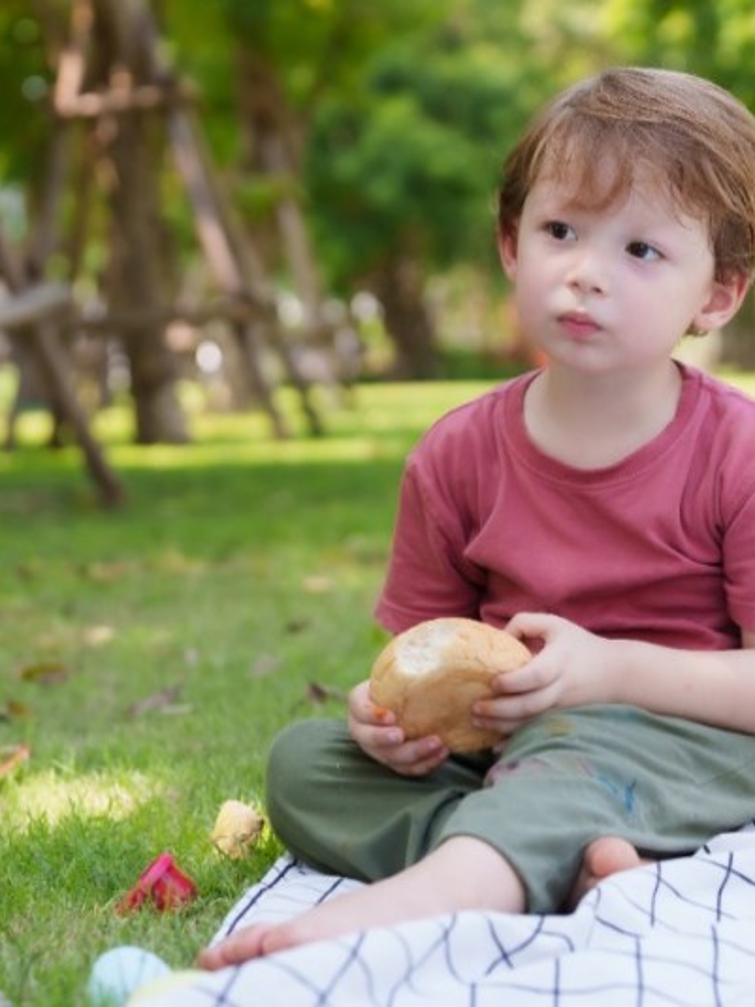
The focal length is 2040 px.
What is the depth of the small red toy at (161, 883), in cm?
316.4
